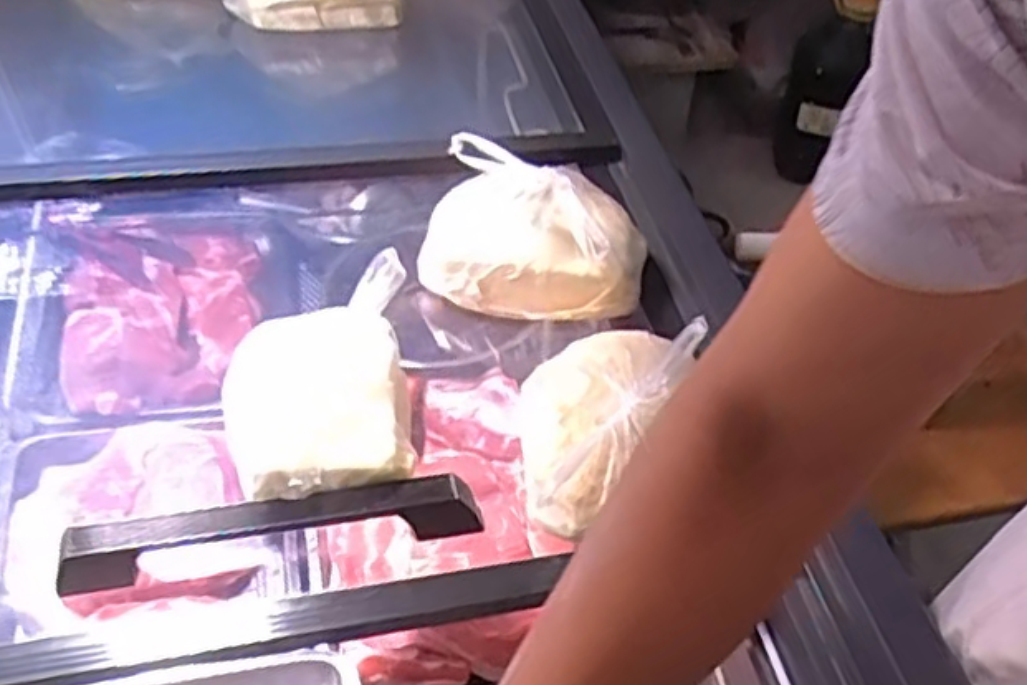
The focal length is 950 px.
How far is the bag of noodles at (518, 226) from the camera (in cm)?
78.7
